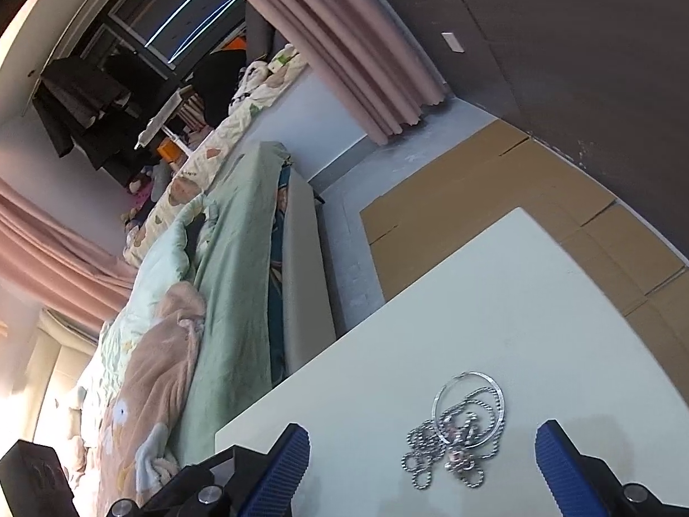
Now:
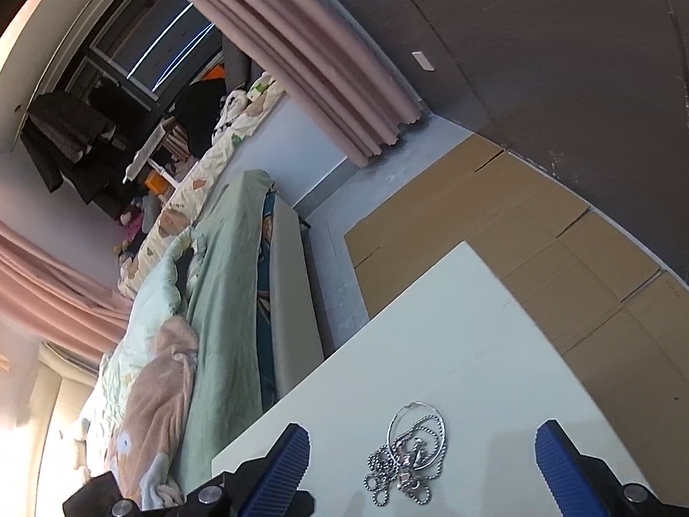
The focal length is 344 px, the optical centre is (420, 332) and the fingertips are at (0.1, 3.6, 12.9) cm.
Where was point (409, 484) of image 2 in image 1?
[462, 464]
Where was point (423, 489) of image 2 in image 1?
[476, 470]
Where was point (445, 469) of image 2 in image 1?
[502, 448]
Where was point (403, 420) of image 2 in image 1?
[452, 391]
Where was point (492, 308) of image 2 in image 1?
[554, 276]
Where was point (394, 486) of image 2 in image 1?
[440, 466]
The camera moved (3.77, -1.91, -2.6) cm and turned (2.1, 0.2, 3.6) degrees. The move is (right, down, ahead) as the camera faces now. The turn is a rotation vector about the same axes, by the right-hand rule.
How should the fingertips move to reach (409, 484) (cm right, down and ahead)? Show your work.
In image 1: (462, 464)
Lens distortion: small
Without the rotation = (462, 464) rotated by (-2.1, -0.2, -3.6) degrees = (470, 476)
Disparity in x = 470 - 409 = 61 px
Pixels from centre = 470 - 420 = 50 px
Depth = (focal length * move right - pixels from centre * move ahead) / disparity = (344 * 3.77 - 50 * (-2.6)) / 61 = (1296.88 - (-130)) / 61 = 1426.88 / 61 = 23.4 cm
Right of the camera ~ -0.8 cm
Down from the camera ~ 11.1 cm
Offset = (right, down, depth) - fingertips = (-0.8, 11.1, 23.4) - (0.1, 3.6, 12.9) = (-0.9, 7.5, 10.5) cm
Between the fingers? no
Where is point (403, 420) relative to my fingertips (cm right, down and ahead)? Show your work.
In image 1: (452, 391)
Lens distortion: small
Without the rotation = (452, 391) rotated by (-2.1, -0.2, -3.6) degrees = (455, 402)
Disparity in x = 455 - 403 = 52 px
Pixels from centre = 455 - 420 = 35 px
Depth = (focal length * move right - pixels from centre * move ahead) / disparity = (344 * 3.77 - 35 * (-2.6)) / 52 = (1296.88 - (-91)) / 52 = 1387.88 / 52 = 26.7 cm
Right of the camera ~ -1.4 cm
Down from the camera ~ 7.0 cm
Offset = (right, down, depth) - fingertips = (-1.4, 7.0, 26.7) - (0.1, 3.6, 12.9) = (-1.5, 3.4, 13.8) cm
Between the fingers? no
